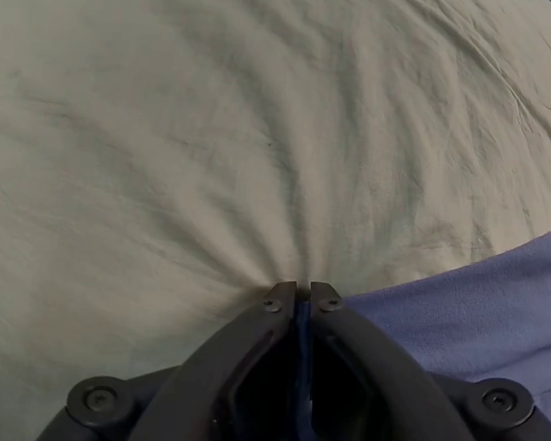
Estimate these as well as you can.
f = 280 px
Taking the point at (185, 151) as the closer one, how much farther is the point at (289, 3)? In m, please. Digits only. 0.038
what depth is the point at (325, 250) at
In m, please. Digits only. 0.108
Tell me the distance between the camera and the point at (212, 269). In m, please. Digits only. 0.101
